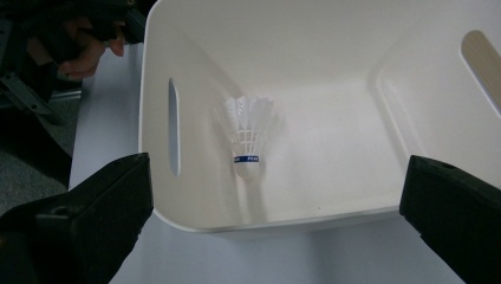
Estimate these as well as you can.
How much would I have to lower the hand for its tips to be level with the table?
16.7 cm
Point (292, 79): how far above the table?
2.1 cm
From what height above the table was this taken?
27.3 cm
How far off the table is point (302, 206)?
0.0 cm
